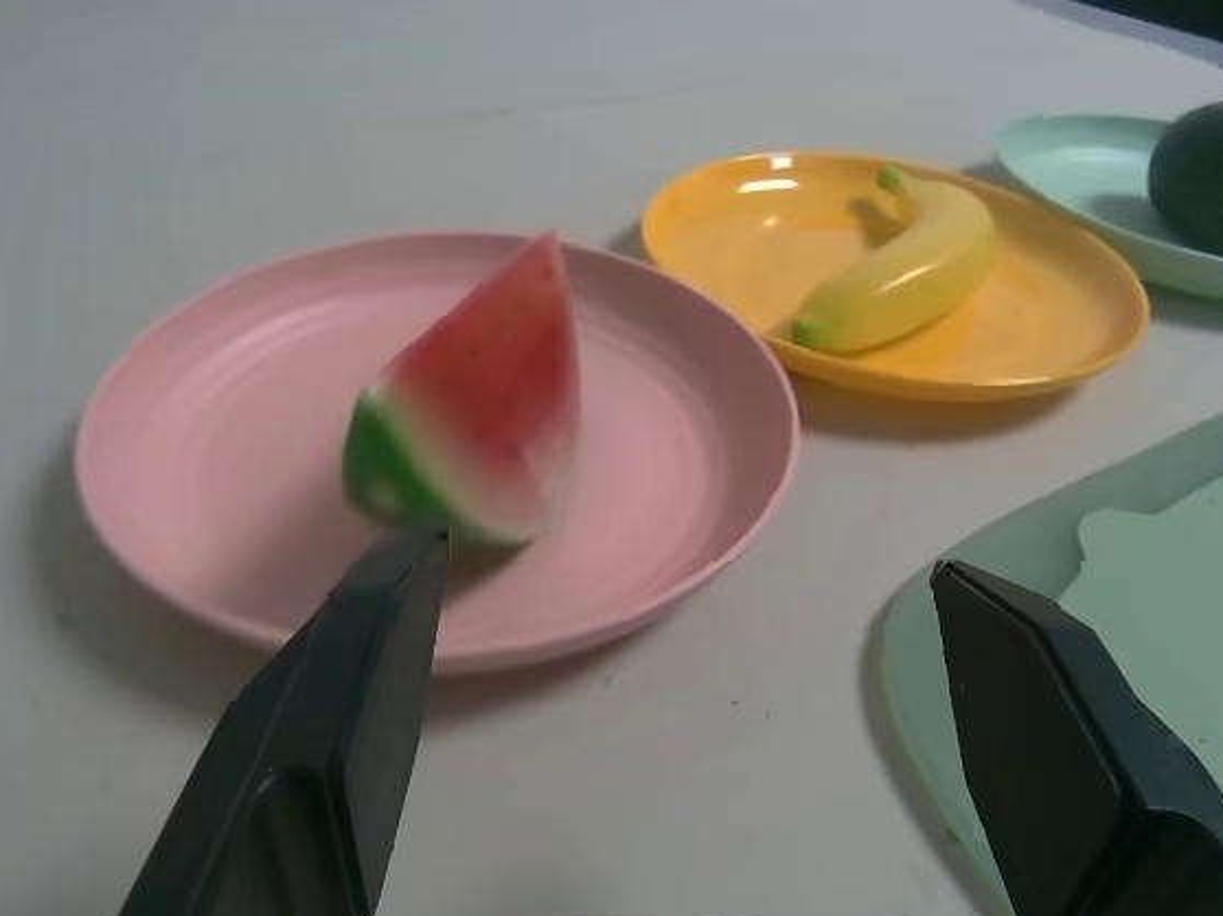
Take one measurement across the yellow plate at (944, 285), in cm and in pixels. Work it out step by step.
Real size ≈ 18.5 cm
Edge pixels: (643, 232), (1146, 321)
Apparent size = √((1146 − 643)² + (321 − 232)²) = 511 px
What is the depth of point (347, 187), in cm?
39.3
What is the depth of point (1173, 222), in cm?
37.7
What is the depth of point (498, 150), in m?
0.43
